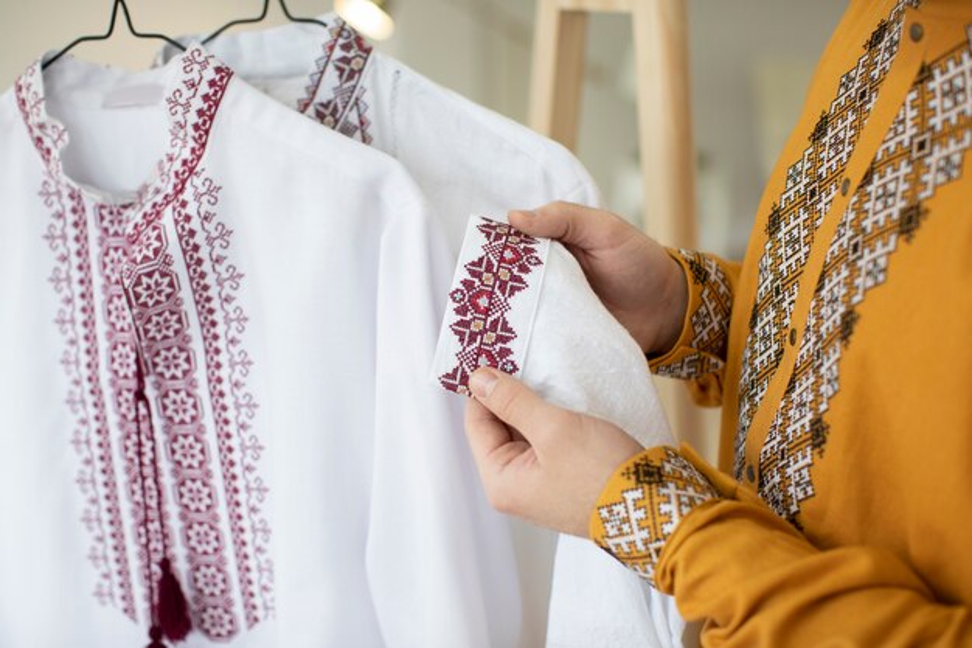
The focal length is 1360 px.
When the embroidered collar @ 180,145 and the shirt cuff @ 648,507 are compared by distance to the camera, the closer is the shirt cuff.
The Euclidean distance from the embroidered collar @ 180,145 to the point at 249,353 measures 16.9 centimetres.
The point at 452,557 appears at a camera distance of 101.3 centimetres.
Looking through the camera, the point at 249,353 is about 106.3 centimetres away.
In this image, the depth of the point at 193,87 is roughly 102.8 centimetres.
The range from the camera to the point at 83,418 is 110.6 centimetres.
